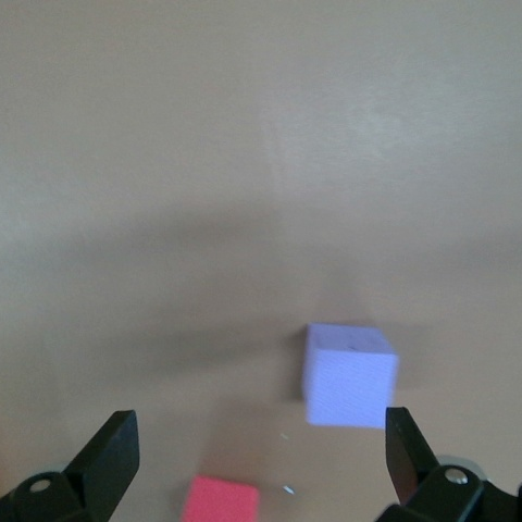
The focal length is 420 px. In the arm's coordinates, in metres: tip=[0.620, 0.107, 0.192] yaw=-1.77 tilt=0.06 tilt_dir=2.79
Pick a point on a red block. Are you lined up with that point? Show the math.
Red block: at (215, 500)
Going straight down, the gripper lands at: (276, 293)
Offset right in the picture ≈ -0.056 m
Offset up in the picture ≈ -0.183 m
Picture right, in the arm's axes = (cos(yaw), sin(yaw)) = (cos(-1.77), sin(-1.77)) = (-0.198, -0.980)
Picture up, in the arm's axes = (-sin(yaw), cos(yaw)) = (0.980, -0.198)
Move = offset right * picture right + offset up * picture up = -0.056 * (-0.198, -0.980) + (-0.183) * (0.980, -0.198) = (-0.168, 0.091) m
Goal = tip + move = (0.620, 0.107) + (-0.168, 0.091) = (0.452, 0.198) m
Length of the move = sqrt((-0.168)^2 + 0.091^2) = 0.191 m
Lined up (within 0.02 m)? 0.191 >= 0.02, so no
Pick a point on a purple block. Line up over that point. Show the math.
Purple block: at (350, 367)
Going straight down, the gripper lands at: (276, 293)
Offset right in the picture ≈ 0.056 m
Offset up in the picture ≈ -0.043 m
Picture right, in the arm's axes = (cos(yaw), sin(yaw)) = (cos(-1.77), sin(-1.77)) = (-0.198, -0.980)
Picture up, in the arm's axes = (-sin(yaw), cos(yaw)) = (0.980, -0.198)
Move = offset right * picture right + offset up * picture up = 0.056 * (-0.198, -0.980) + (-0.043) * (0.980, -0.198) = (-0.053, -0.046) m
Goal = tip + move = (0.620, 0.107) + (-0.053, -0.046) = (0.567, 0.061) m
Length of the move = sqrt((-0.053)^2 + (-0.046)^2) = 0.070 m
Lined up before moving (within 0.02 m)? 0.070 >= 0.02, so no
